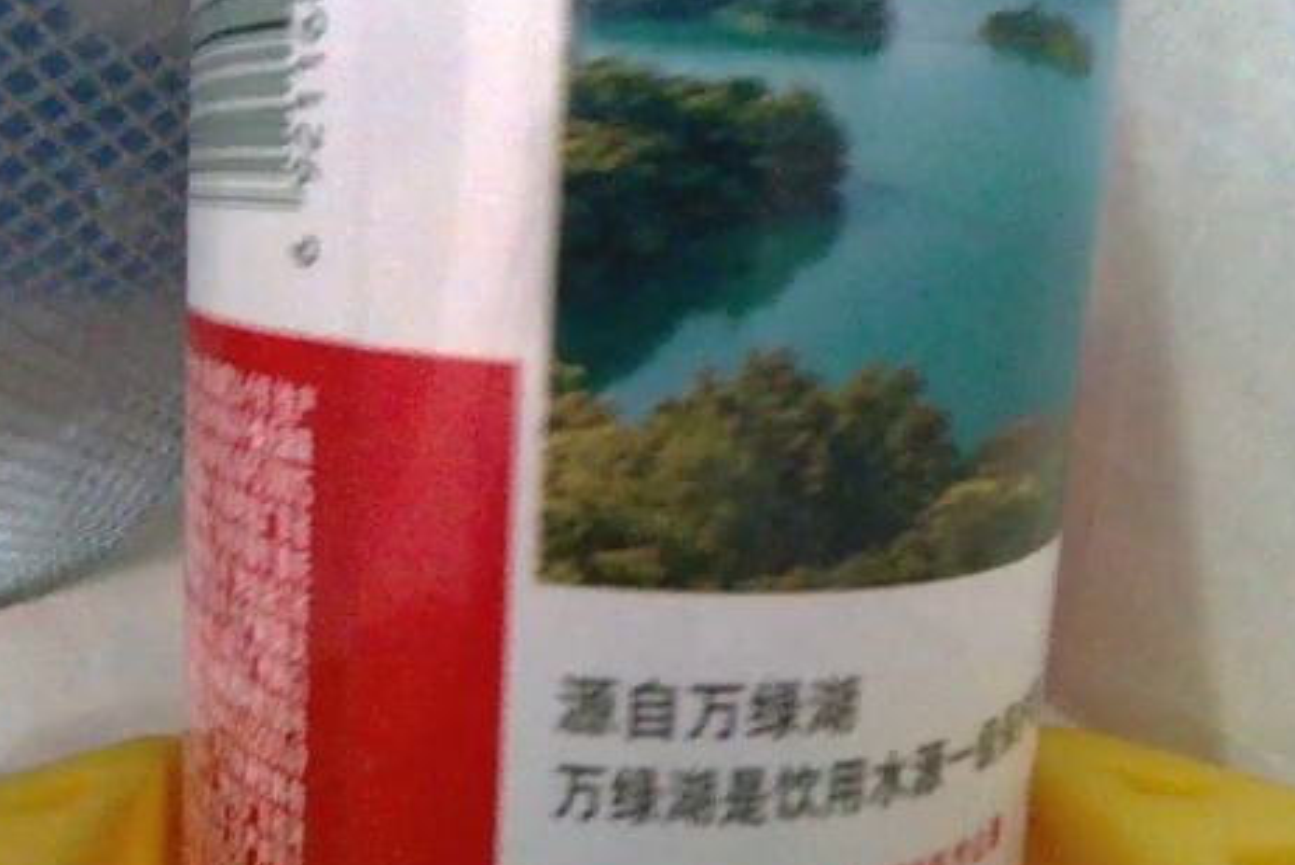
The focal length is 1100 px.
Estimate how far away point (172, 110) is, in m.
0.11
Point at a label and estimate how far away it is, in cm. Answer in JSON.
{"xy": [644, 152], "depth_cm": 5.7}
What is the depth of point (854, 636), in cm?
6.2
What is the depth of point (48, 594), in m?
0.20
